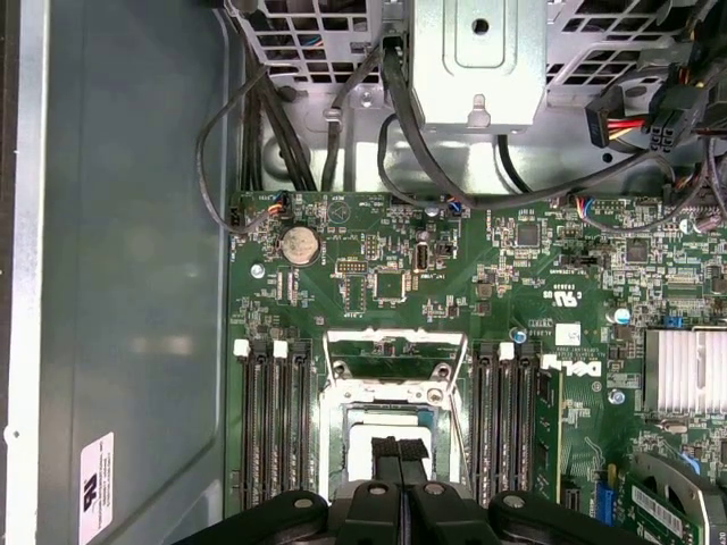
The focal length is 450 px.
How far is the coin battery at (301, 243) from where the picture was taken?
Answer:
24.1 centimetres
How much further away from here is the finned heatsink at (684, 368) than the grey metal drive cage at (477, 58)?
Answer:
6.6 centimetres
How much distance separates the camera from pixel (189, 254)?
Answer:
20.3 centimetres
